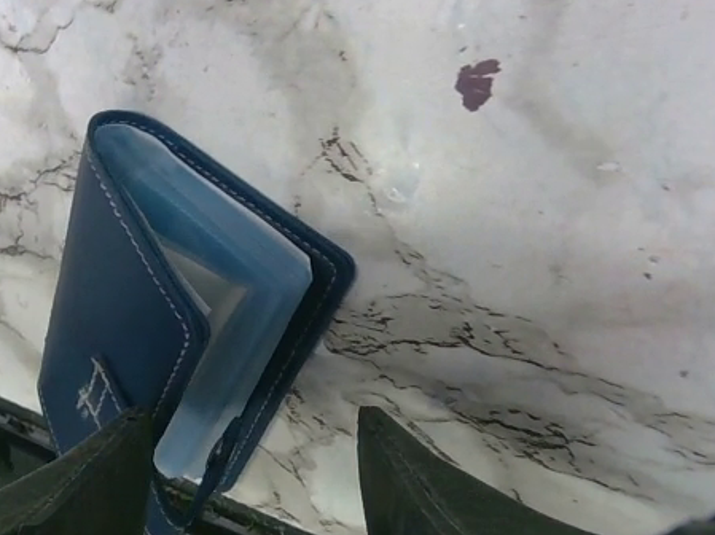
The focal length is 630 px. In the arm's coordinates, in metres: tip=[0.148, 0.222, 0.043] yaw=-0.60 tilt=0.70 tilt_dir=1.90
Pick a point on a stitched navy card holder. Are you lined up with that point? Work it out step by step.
Stitched navy card holder: pixel (121, 319)
Spot straight below the gripper: (321, 364)
Gap right in the picture ≈ -0.036 m
Gap up in the picture ≈ 0.020 m
Picture right, in the arm's axes = (cos(yaw), sin(yaw)) = (cos(-0.60), sin(-0.60)) = (0.825, -0.565)
Picture up, in the arm's axes = (-sin(yaw), cos(yaw)) = (0.565, 0.825)
Move = gap right × picture right + gap up × picture up = -0.036 × (0.825, -0.565) + 0.020 × (0.565, 0.825) = (-0.018, 0.037) m
New position = tip + move = (0.148, 0.222) + (-0.018, 0.037) = (0.130, 0.259) m
Length of the move = √((-0.018)² + 0.037²) = 0.041 m
Lined up (within 0.02 m)? 0.041 ≥ 0.02, so no
